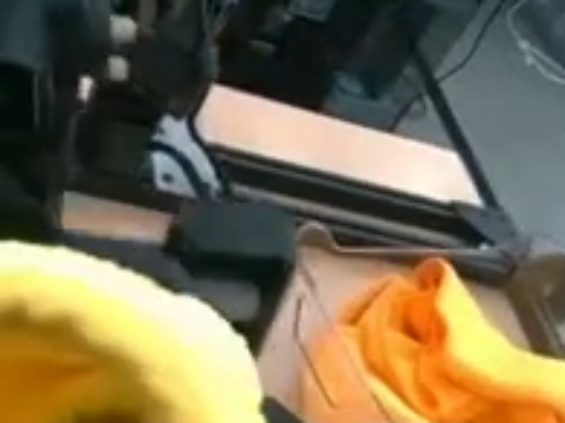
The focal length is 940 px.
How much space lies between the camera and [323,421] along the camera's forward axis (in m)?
0.574

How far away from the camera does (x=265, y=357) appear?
624mm

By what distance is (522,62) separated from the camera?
11.778 feet

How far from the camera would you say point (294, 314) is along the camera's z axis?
0.666m

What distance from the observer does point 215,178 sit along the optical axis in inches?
27.79

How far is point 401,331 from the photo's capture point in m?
0.611

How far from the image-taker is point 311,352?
630 mm

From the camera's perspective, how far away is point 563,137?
10.777ft

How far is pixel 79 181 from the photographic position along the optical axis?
2.151ft

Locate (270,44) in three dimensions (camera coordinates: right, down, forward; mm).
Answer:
(-42, -425, 2463)

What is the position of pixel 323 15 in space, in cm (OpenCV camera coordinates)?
(8.8, -48.1, 239.5)

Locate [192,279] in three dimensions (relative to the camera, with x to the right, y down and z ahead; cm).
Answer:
(-2.3, 1.7, 23.3)
